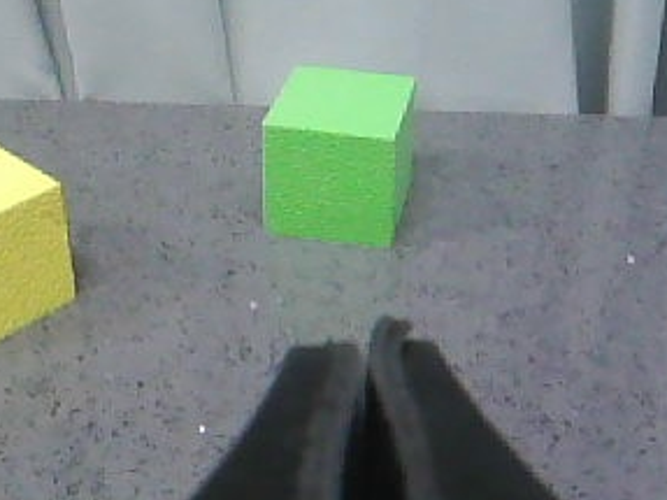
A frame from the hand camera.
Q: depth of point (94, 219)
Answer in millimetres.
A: About 549 mm.
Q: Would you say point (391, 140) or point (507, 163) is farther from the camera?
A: Point (507, 163).
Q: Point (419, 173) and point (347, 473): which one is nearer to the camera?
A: Point (347, 473).
